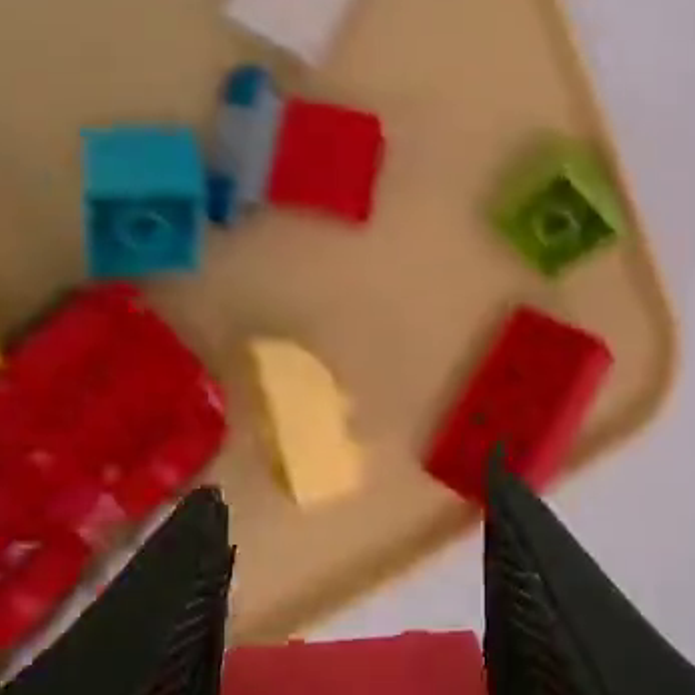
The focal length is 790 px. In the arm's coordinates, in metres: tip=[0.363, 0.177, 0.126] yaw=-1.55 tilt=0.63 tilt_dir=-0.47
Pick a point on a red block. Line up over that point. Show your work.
Red block: pixel (353, 677)
Spot straight below the gripper: (205, 407)
Offset right in the picture ~ -0.002 m
Offset up in the picture ~ -0.015 m
Picture right, in the arm's axes = (cos(yaw), sin(yaw)) = (cos(-1.55), sin(-1.55)) = (0.021, -1.000)
Picture up, in the arm's axes = (-sin(yaw), cos(yaw)) = (1.000, 0.021)
Move = offset right * picture right + offset up * picture up = -0.002 * (0.021, -1.000) + (-0.015) * (1.000, 0.021) = (-0.015, 0.002) m
Goal = tip + move = (0.363, 0.177) + (-0.015, 0.002) = (0.348, 0.179) m
Length of the move = sqrt((-0.015)**2 + 0.002**2) = 0.015 m
Lined up before moving (within 0.02 m)? 0.015 < 0.02, so yes
